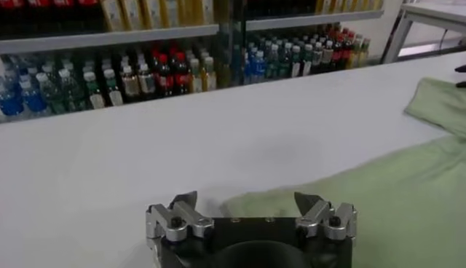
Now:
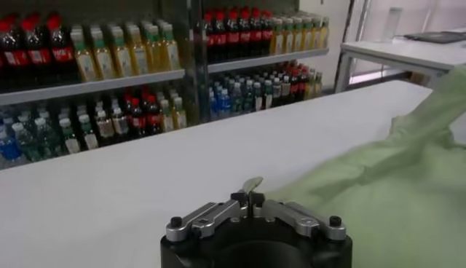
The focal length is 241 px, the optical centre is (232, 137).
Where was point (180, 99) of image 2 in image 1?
[211, 59]
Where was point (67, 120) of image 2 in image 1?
[91, 74]
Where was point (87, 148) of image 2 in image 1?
[111, 104]
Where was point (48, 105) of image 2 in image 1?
[72, 56]
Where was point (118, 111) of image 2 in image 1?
[144, 67]
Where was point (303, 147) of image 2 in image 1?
[385, 124]
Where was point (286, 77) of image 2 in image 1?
[329, 42]
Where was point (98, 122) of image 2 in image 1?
[124, 78]
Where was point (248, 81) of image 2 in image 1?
[287, 44]
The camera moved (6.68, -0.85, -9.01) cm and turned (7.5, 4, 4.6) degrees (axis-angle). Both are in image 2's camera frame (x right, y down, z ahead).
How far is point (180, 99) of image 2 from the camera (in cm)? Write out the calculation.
In image 1: (211, 59)
Lens distortion: small
Corrected for the turn = (211, 59) rotated by (-7.5, -4, -4.6) degrees = (190, 95)
Disparity in x = 190 - 180 = 10 px
Pixels from centre = 190 - 232 = -42 px
Depth = (focal length × move right - pixels from centre × move ahead) / disparity = (241 × 6.68 - (-42) × (-9.01)) / 10 = (1609.88 - 378.42) / 10 = 1231.46 / 10 = 123.1 cm
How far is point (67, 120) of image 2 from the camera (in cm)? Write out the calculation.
In image 1: (91, 74)
Lens distortion: small
Corrected for the turn = (91, 74) rotated by (-7.5, -4, -4.6) degrees = (67, 117)
Disparity in y = 117 - 120 = -3 px, too small to triangulate
Estimated depth ≈ 102.1 cm
